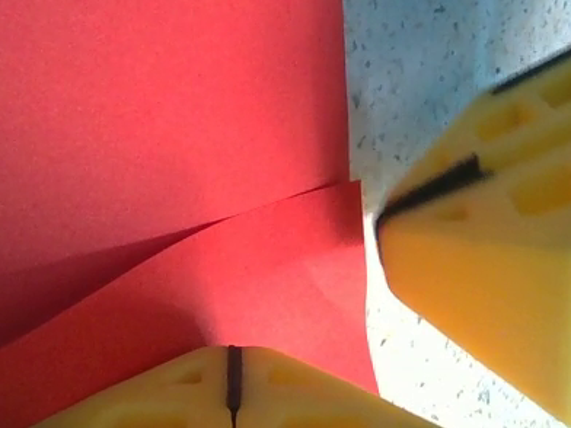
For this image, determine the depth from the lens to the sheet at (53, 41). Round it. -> about 0.07 meters
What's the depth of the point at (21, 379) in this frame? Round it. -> about 0.07 meters
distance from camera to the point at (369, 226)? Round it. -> about 0.13 meters
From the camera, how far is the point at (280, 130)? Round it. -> about 0.10 meters
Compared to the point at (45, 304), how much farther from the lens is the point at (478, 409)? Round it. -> about 0.11 meters
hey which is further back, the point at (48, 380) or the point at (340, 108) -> the point at (340, 108)
